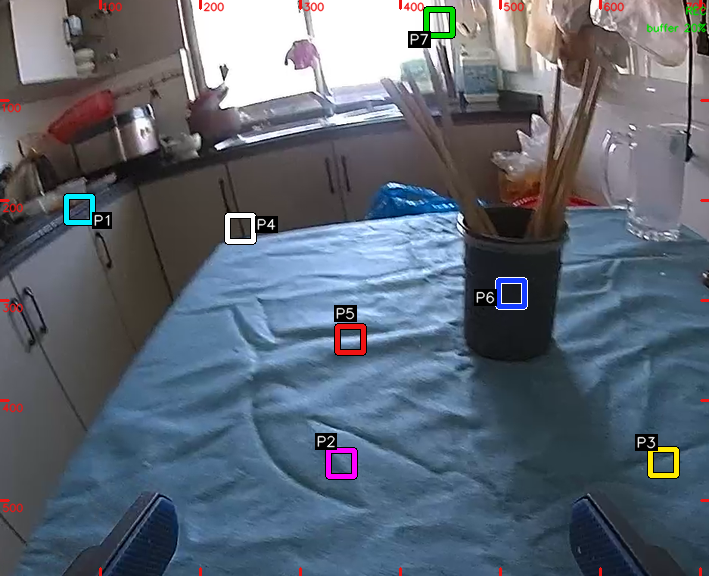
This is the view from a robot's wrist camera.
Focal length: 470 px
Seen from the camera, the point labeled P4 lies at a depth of 1623mm.
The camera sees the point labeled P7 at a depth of 1796mm.
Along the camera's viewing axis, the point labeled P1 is 1193mm out.
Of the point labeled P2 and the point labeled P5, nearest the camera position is the point labeled P2.
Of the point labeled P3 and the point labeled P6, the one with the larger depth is the point labeled P6.
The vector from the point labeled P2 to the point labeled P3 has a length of 202mm.
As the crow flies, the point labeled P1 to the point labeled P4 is 591mm.
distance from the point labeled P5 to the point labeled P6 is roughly 148mm
